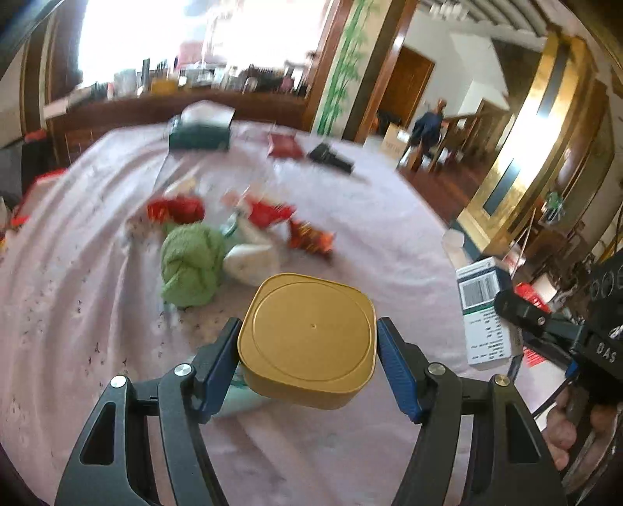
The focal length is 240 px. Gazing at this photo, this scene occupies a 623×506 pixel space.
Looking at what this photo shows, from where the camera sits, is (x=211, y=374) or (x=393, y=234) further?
(x=393, y=234)

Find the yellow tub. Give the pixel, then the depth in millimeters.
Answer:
(307, 339), 100 millimeters

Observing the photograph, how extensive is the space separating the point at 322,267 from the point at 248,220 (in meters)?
0.116

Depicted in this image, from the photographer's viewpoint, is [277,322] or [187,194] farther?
[187,194]

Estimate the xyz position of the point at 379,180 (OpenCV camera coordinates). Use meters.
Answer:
(0.180, -0.199, 0.572)

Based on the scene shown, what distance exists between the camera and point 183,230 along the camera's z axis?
0.221 meters

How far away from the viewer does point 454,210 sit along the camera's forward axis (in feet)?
7.254

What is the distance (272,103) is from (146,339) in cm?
83.9

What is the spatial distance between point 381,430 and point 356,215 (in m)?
0.347

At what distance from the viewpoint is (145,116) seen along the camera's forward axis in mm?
592

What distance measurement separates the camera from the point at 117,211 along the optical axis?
0.282 m

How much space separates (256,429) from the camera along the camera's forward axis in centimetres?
16.3

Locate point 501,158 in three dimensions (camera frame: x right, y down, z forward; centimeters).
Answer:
(162.3, -84.8, 140.3)

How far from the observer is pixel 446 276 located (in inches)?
14.57

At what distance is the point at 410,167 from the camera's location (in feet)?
9.503

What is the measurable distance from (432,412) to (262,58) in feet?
4.006

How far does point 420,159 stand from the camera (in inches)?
110.11

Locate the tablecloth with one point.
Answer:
[77, 311]
